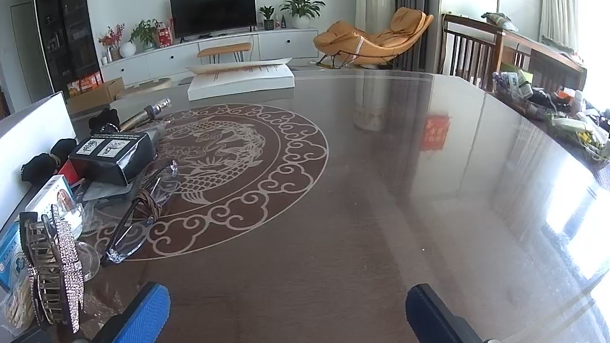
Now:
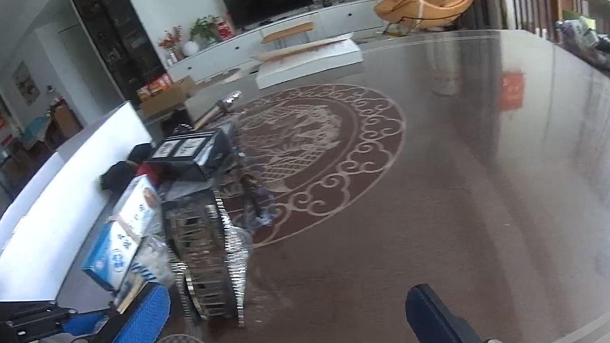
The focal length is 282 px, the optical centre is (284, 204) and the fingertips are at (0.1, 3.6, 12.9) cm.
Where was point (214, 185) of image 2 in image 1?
[133, 191]
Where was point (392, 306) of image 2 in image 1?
[309, 322]
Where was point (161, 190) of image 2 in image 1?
[79, 190]
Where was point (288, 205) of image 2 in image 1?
[206, 217]
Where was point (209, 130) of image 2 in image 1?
[135, 134]
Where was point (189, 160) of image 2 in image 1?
[112, 162]
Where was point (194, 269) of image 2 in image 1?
[104, 275]
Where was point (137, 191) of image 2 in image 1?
[52, 191]
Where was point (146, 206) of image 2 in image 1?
[58, 208]
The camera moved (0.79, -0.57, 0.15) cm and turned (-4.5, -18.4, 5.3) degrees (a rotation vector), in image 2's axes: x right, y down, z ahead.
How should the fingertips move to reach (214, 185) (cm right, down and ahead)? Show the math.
Match in image 1: (133, 191)
Lens distortion: too large to triangulate
Estimated depth ≈ 30.0 cm
Right of the camera ≈ -7.6 cm
Down from the camera ≈ -2.0 cm
From the fingertips = (right, down, depth) - fingertips = (-7.6, -2.0, 30.0) - (0.1, 3.6, 12.9) = (-7.7, -5.6, 17.1) cm
If I closed now, would that point be between the fingertips? no
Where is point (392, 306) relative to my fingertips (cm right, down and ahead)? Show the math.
Match in image 1: (309, 322)
Lens distortion: too large to triangulate
Estimated depth ≈ 15.2 cm
Right of the camera ≈ 6.5 cm
Down from the camera ≈ 6.1 cm
From the fingertips = (right, down, depth) - fingertips = (6.5, 6.1, 15.2) - (0.1, 3.6, 12.9) = (6.4, 2.5, 2.3) cm
If I closed now, would that point be between the fingertips? no
